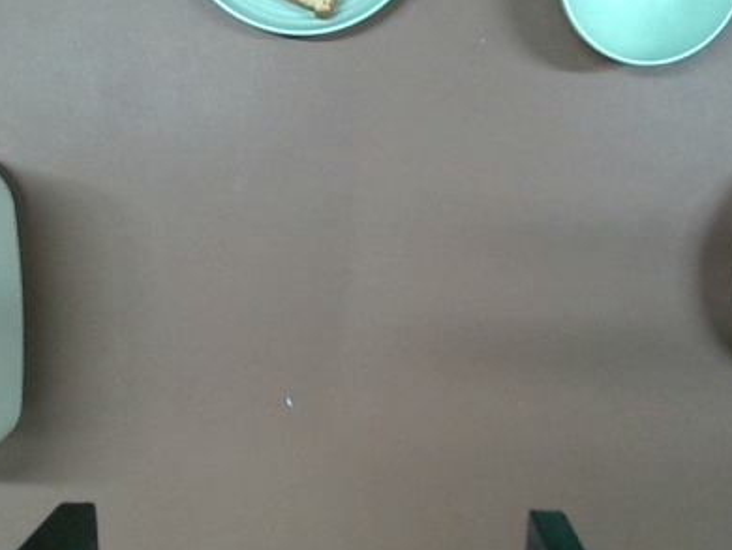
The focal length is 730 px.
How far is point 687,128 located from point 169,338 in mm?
462

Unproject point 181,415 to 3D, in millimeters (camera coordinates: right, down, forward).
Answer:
(-161, 123, 632)

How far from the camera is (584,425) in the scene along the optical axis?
635 millimetres

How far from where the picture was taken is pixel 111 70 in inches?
22.71

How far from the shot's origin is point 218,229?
60.1 centimetres

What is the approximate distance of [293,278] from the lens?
60.9 centimetres

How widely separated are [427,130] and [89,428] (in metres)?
0.388

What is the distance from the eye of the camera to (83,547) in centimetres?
14.4

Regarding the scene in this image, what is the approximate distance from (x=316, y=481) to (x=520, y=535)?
191 mm

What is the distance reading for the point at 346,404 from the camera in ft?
2.068

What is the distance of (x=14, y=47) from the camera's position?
573mm

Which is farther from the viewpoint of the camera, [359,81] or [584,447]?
[584,447]

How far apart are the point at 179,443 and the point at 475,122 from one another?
373 millimetres

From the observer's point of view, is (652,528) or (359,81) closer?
(359,81)

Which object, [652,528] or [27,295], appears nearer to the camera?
[27,295]

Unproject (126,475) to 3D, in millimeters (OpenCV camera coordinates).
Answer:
(-213, 179, 642)

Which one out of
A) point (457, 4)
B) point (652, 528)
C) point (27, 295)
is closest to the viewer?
point (457, 4)

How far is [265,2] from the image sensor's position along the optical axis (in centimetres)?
56.0

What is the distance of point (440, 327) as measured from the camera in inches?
24.33

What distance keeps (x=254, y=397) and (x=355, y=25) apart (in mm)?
320

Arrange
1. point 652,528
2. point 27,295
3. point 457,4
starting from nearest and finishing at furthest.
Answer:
point 457,4 → point 27,295 → point 652,528

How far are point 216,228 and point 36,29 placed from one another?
210 millimetres

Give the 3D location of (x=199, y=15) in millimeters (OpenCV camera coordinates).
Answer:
(-131, -204, 569)
